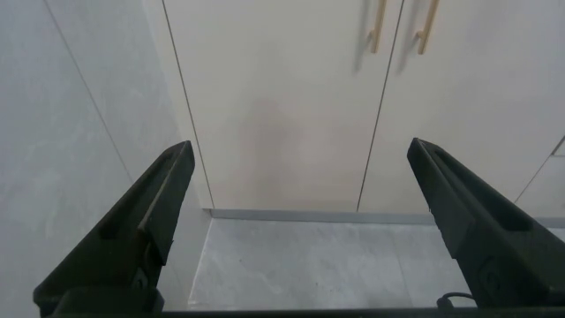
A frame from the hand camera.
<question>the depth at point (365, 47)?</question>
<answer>around 19.9 in</answer>
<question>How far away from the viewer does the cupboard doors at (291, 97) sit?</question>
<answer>around 22.5 in</answer>
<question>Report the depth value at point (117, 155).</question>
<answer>around 17.3 in</answer>
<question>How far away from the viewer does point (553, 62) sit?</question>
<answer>around 20.2 in</answer>
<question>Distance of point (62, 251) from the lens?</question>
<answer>around 13.9 in</answer>
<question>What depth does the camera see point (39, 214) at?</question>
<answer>around 12.6 in</answer>
